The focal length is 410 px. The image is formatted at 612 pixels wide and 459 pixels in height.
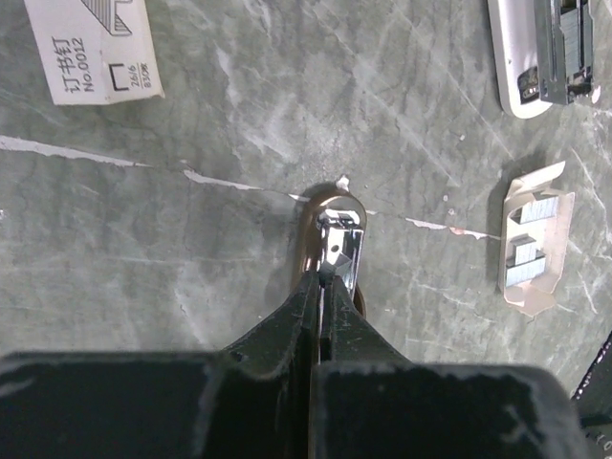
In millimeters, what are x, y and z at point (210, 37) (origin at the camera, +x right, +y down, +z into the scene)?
(-31, -63, 138)

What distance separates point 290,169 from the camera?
0.538ft

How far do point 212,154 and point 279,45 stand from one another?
0.045 metres

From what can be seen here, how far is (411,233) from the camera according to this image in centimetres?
19.5

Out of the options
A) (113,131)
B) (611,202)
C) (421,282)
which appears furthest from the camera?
(611,202)

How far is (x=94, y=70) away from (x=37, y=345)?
107 millimetres

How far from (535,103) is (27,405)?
0.201m

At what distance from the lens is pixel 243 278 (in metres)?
0.177

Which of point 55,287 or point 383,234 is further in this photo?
point 383,234

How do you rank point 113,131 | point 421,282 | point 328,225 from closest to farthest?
point 113,131
point 328,225
point 421,282

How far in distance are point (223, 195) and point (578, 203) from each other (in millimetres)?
198

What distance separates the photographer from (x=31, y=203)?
142 mm

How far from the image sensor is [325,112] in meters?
0.159

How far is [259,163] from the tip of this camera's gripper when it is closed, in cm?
5.1

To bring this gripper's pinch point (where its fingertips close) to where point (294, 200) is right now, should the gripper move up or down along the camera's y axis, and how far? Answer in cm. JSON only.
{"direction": "up", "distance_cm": 3.0}

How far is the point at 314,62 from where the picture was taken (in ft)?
0.494

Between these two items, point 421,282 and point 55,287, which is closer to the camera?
point 55,287

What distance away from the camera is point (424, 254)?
7.97 inches

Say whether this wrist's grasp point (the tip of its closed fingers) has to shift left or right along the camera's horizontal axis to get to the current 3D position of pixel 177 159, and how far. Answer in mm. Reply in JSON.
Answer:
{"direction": "left", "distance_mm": 52}

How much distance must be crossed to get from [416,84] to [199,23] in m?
0.085

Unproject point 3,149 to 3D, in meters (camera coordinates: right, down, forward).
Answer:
(-0.092, -0.024, 0.134)

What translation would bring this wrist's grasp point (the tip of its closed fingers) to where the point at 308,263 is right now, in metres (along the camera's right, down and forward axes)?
(-0.006, -0.005, 0.020)

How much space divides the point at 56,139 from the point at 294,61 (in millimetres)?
81

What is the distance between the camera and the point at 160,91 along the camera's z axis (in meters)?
0.124

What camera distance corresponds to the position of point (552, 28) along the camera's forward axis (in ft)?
0.474

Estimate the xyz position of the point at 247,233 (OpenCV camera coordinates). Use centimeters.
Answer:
(-2.3, 0.2, 16.9)

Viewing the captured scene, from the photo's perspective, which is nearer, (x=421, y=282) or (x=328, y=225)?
(x=328, y=225)
